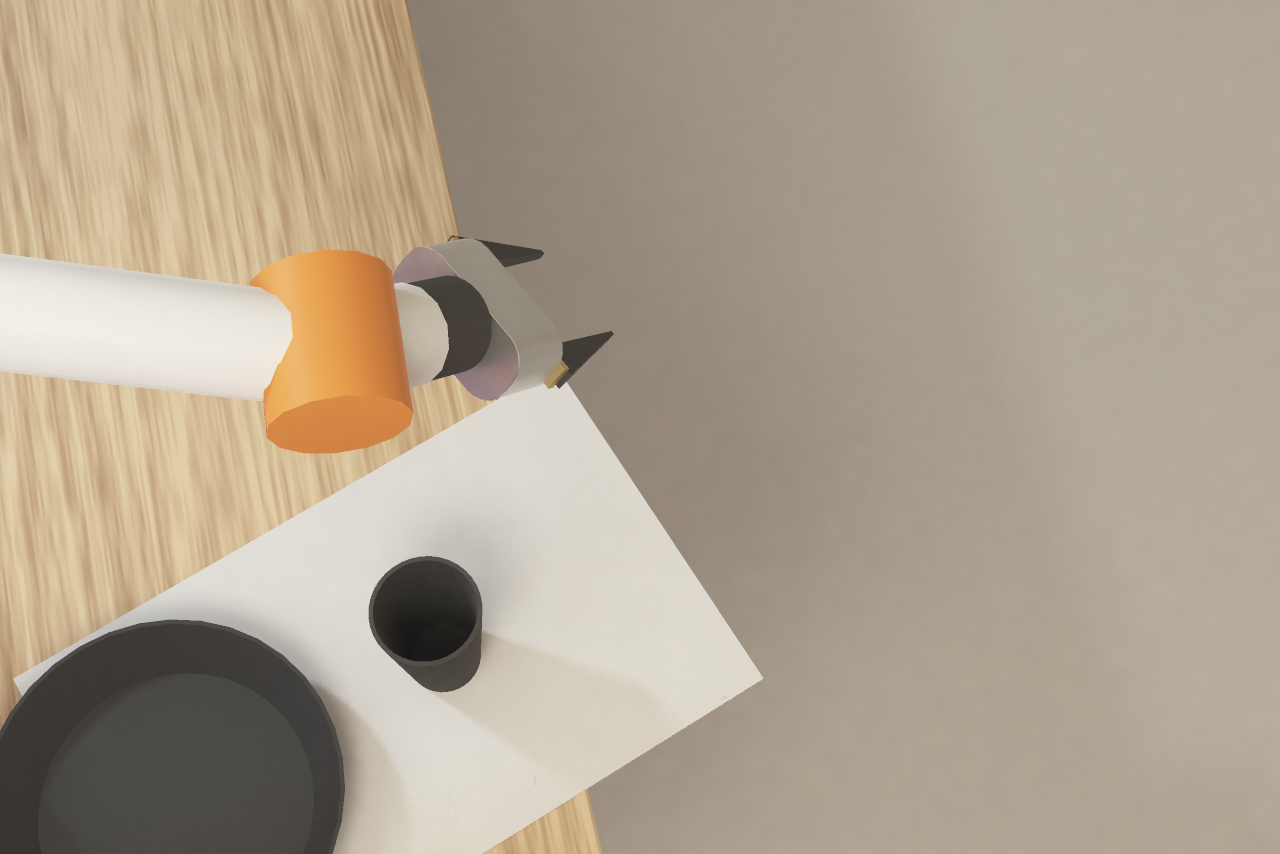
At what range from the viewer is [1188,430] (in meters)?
2.174

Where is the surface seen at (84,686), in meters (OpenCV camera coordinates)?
(-0.378, 0.176, 1.367)

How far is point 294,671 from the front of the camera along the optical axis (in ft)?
4.412

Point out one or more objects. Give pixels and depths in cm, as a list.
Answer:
- cup [429, 621]: 139.0 cm

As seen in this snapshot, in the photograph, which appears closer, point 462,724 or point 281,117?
point 462,724

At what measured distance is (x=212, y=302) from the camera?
108.8 centimetres

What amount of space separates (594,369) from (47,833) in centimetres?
98.7

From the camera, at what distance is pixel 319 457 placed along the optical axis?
4.755 ft

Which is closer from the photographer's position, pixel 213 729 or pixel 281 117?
pixel 213 729

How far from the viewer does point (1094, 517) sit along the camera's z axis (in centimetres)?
214.0

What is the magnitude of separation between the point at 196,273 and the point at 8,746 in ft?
1.240

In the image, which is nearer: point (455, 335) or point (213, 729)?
point (455, 335)

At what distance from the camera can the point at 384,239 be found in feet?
4.960

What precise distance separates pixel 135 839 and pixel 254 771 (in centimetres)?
8.9

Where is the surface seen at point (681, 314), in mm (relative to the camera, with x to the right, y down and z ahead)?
(46, -125, 2232)

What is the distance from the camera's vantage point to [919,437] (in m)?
2.176

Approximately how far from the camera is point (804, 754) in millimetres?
2053

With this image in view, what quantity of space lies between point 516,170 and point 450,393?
87.6 centimetres
